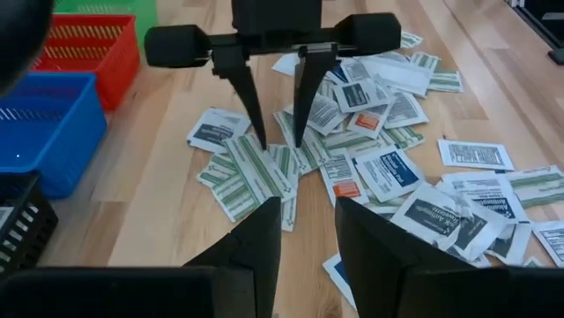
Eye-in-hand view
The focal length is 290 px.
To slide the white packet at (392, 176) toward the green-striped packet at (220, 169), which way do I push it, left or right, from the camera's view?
Left.
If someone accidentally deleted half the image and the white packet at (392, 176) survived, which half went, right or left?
Left.
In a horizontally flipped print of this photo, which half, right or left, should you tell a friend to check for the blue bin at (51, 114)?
Right.
